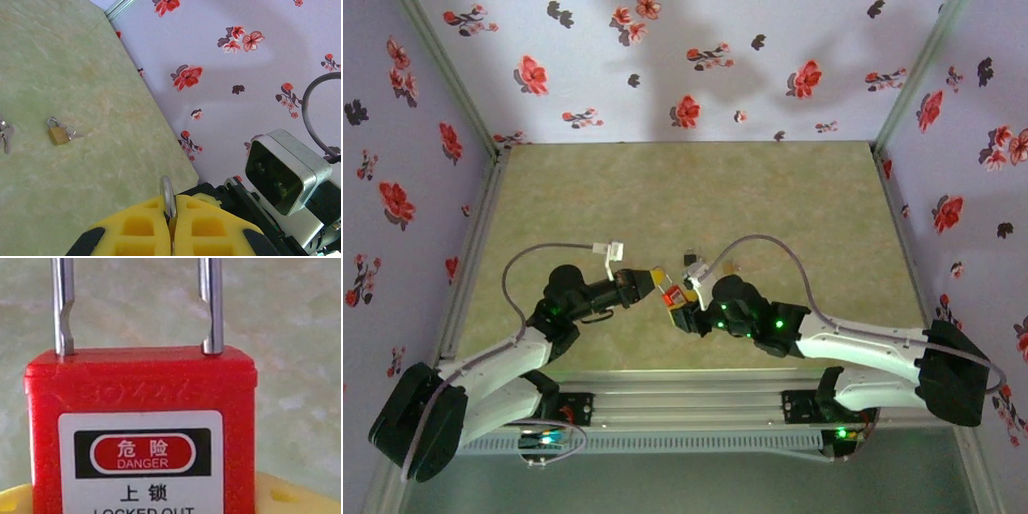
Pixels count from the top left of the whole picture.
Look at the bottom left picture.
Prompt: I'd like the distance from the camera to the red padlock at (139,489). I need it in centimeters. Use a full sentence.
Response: The red padlock at (139,489) has a depth from the camera of 7.4 cm.

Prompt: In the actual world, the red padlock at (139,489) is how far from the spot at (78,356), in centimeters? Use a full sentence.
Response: The Euclidean distance from the red padlock at (139,489) to the spot at (78,356) measures 2.4 cm.

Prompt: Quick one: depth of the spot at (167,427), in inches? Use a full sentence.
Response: The spot at (167,427) sits 2.9 in from the camera.

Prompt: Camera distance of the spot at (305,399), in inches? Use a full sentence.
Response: The camera sees the spot at (305,399) at a depth of 9.9 in.

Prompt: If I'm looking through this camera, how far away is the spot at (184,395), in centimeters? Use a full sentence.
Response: In camera coordinates, the spot at (184,395) has a depth of 7.2 cm.

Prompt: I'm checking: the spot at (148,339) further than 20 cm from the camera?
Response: yes

